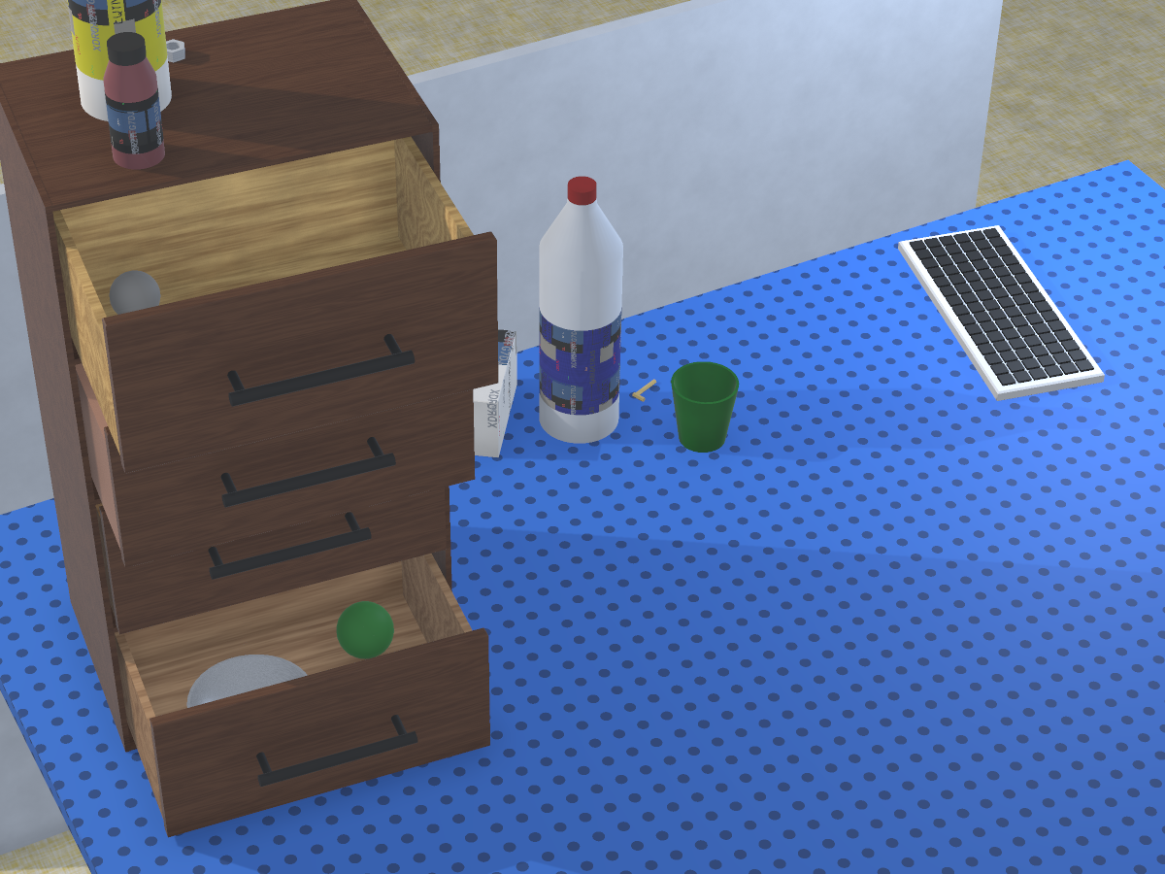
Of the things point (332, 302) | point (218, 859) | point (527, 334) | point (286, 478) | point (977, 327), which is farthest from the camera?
point (527, 334)

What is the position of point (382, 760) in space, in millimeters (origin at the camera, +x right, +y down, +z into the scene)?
(-187, 303, 2415)

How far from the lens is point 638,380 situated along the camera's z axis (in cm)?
290.3

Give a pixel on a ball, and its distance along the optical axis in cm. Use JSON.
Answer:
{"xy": [134, 292], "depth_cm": 216.3}

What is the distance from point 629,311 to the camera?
3.427 m

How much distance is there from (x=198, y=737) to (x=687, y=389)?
75.8 centimetres

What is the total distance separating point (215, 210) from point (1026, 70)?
309.1 centimetres

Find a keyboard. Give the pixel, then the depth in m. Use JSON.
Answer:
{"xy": [1000, 313], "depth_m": 2.979}

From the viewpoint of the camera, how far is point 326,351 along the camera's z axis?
2.045m

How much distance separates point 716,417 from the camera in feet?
9.083

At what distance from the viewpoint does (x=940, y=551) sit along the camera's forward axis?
2.690 meters

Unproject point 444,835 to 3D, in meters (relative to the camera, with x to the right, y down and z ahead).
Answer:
(-0.128, 0.368, 2.382)

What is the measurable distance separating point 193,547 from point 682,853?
540 mm

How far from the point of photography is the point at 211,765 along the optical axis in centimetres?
233.1

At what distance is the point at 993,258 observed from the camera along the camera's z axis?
10.042ft

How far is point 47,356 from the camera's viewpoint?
90.19 inches

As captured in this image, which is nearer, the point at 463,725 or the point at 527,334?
the point at 463,725

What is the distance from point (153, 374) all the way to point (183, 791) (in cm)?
50.7

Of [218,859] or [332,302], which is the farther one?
[218,859]
